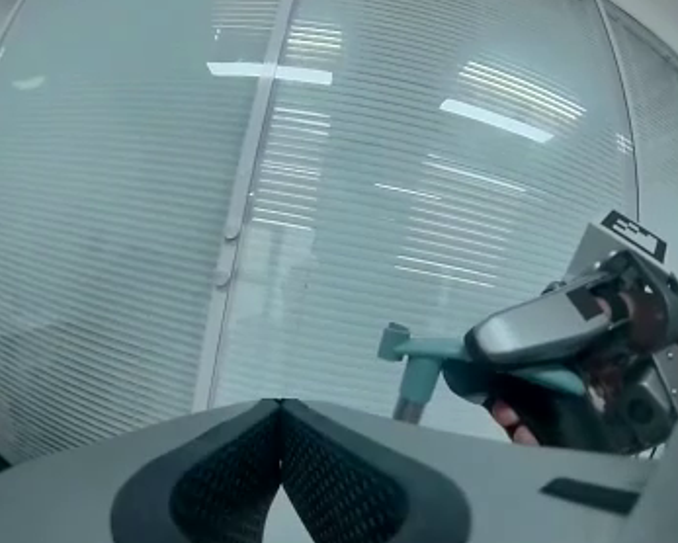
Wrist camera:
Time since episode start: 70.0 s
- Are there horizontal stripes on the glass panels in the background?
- Yes, the glass panels have horizontal stripes across them.
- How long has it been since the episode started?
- It has been 70.0 s since the episode started.
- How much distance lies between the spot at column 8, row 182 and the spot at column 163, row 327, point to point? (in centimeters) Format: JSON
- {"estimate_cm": 66.0}
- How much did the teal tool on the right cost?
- I can't tell what the teal tool cost from a photo.
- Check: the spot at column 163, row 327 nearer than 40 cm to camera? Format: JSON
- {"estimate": false}
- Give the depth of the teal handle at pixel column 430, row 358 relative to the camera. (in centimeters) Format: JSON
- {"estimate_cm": 18.3}
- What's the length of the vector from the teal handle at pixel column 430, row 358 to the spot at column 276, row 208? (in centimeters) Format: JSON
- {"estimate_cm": 49.7}
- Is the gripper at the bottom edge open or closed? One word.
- Closed
